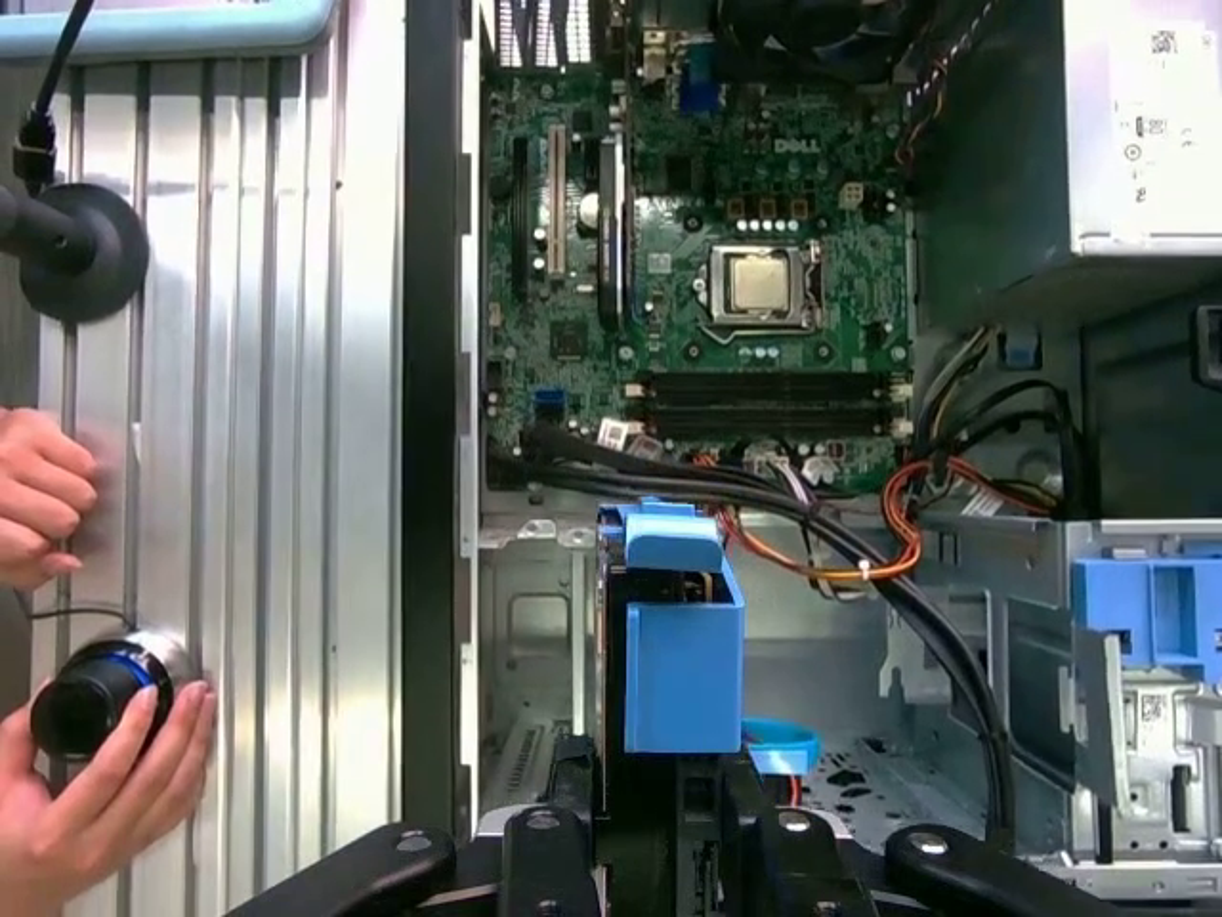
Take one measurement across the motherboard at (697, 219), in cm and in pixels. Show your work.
Actual span ≈ 22.0 cm
Endpoints: (697, 42), (697, 449)
Span in the image = 449 − 42 = 407 px
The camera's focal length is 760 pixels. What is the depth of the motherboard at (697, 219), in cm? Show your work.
Depth = focal length × actual span / span in the image = 760 × 22.0 / 407 = 41.1 cm
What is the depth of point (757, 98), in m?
0.437
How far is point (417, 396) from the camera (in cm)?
27.4
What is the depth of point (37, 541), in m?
0.397
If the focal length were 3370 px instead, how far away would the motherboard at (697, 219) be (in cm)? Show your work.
Depth = focal length × actual span / span in the image = 3370 × 22.0 / 407 = 182.2 cm
